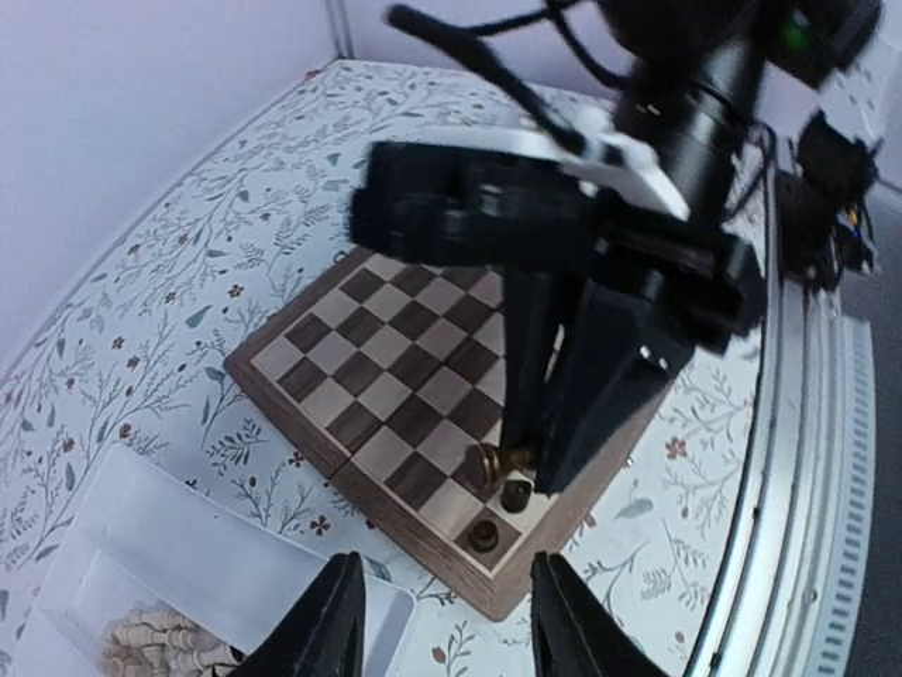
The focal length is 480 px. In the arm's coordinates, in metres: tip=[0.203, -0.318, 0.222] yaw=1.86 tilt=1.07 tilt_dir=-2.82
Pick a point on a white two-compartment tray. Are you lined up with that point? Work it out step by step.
White two-compartment tray: pixel (148, 542)
Where the gripper would land if it went straight down: (468, 613)
Gap right in the picture: about -0.244 m
Gap up in the picture: about 0.030 m
Picture right, in the arm's axes = (cos(yaw), sin(yaw)) = (cos(1.86), sin(1.86)) = (-0.285, 0.958)
Picture up, in the arm's axes = (-sin(yaw), cos(yaw)) = (-0.958, -0.285)
Move = gap right * picture right + gap up * picture up = -0.244 * (-0.285, 0.958) + 0.030 * (-0.958, -0.285) = (0.041, -0.242) m
New position = tip + move = (0.203, -0.318) + (0.041, -0.242) = (0.244, -0.560) m
Length of the move = sqrt(0.041^2 + (-0.242)^2) = 0.245 m
Lined up (within 0.02 m)? 0.245 >= 0.02, so no
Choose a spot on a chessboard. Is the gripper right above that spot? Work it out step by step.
Chessboard: pixel (377, 373)
Where the gripper would land if it went straight down: (468, 613)
Gap right in the picture: about -0.063 m
Gap up in the picture: about 0.166 m
Picture right, in the arm's axes = (cos(yaw), sin(yaw)) = (cos(1.86), sin(1.86)) = (-0.285, 0.958)
Picture up, in the arm's axes = (-sin(yaw), cos(yaw)) = (-0.958, -0.285)
Move = gap right * picture right + gap up * picture up = -0.063 * (-0.285, 0.958) + 0.166 * (-0.958, -0.285) = (-0.141, -0.108) m
New position = tip + move = (0.203, -0.318) + (-0.141, -0.108) = (0.062, -0.426) m
Length of the move = sqrt((-0.141)^2 + (-0.108)^2) = 0.178 m
Lined up (within 0.02 m)? 0.178 >= 0.02, so no
